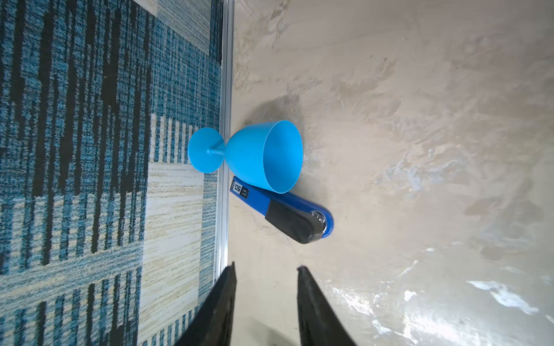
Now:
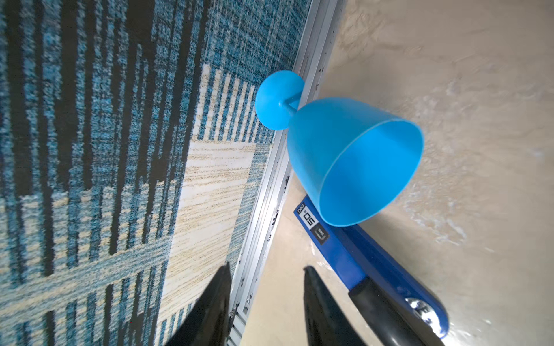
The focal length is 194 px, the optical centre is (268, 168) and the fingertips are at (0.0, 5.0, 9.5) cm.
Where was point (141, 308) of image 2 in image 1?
[120, 319]
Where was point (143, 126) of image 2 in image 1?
[114, 152]
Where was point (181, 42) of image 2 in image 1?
[134, 102]
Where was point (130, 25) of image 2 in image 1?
[103, 96]
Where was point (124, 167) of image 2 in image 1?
[102, 179]
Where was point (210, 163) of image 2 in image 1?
[167, 179]
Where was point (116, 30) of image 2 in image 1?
[95, 99]
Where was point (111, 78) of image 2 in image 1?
[93, 124]
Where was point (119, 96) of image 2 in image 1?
[98, 133]
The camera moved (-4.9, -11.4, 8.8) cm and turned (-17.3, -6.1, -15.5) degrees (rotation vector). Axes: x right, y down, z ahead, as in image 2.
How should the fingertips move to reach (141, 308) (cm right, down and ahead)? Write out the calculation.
Same point in image 1: (120, 319)
Lens distortion: small
Corrected for the turn = (120, 319) rotated by (17.3, 6.1, 15.5) degrees = (146, 203)
Parallax in y = 203 − 308 = -105 px
Pixels from centre = 203 − 168 = 35 px
Depth = (focal length × move down − pixels from centre × move ahead) / parallax = (194 × (-11.4) − 35 × 8.8) / (-105) = (-2211.6 − 308) / (-105) = -2519.6 / (-105) = 24.0 cm
Right of the camera ≈ -15.6 cm
Down from the camera ≈ 16.3 cm
Offset = (right, down, depth) − fingertips = (-15.6, 16.3, 24.0) − (0.0, 5.0, 9.5) = (-15.6, 11.3, 14.5) cm
Between the fingers? no
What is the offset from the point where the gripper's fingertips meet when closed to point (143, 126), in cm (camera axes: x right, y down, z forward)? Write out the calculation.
Same point in image 1: (114, 152)
Lens distortion: small
Corrected for the turn = (114, 152) rotated by (17.3, 6.1, 15.5) degrees = (149, 53)
Parallax in y = 53 − 126 = -73 px
Pixels from centre = 53 − 168 = -115 px
Depth = (focal length × move down − pixels from centre × move ahead) / parallax = (194 × (-11.4) − (-115) × 8.8) / (-73) = (-2211.6 − (-1012)) / (-73) = -1199.6 / (-73) = 16.4 cm
Right of the camera ≈ -10.5 cm
Down from the camera ≈ -3.3 cm
Offset = (right, down, depth) − fingertips = (-10.5, -3.3, 16.4) − (0.0, 5.0, 9.5) = (-10.5, -8.3, 6.9) cm
Between the fingers? no
